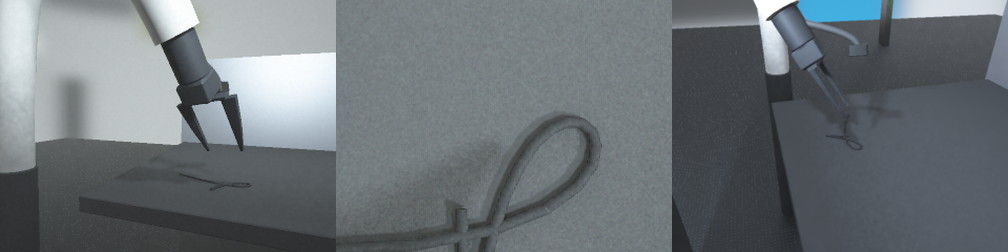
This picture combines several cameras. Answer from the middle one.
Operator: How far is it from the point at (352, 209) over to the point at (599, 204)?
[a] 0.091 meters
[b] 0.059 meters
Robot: a
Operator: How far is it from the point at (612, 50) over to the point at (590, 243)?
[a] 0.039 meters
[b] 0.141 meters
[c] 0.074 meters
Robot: c
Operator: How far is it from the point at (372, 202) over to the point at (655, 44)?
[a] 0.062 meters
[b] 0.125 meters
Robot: b
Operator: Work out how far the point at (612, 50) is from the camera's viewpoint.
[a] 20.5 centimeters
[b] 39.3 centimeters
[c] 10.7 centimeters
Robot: a
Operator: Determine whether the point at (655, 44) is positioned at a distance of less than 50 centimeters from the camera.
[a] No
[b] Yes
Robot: b
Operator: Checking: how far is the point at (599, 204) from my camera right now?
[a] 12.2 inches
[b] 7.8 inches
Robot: b
